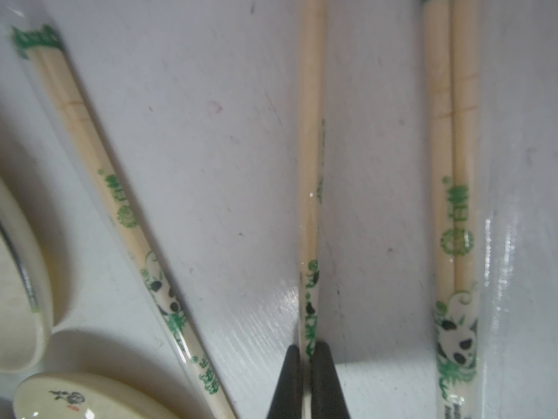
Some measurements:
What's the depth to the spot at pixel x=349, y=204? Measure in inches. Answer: Approx. 2.8 in
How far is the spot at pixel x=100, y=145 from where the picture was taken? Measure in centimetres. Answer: Approx. 8.8 cm
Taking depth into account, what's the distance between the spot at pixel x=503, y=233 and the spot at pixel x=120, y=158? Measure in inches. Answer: Approx. 4.9 in
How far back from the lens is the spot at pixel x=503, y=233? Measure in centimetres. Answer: Approx. 5.9 cm
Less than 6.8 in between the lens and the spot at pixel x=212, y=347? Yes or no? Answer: Yes
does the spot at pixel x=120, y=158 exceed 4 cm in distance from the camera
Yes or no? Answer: Yes
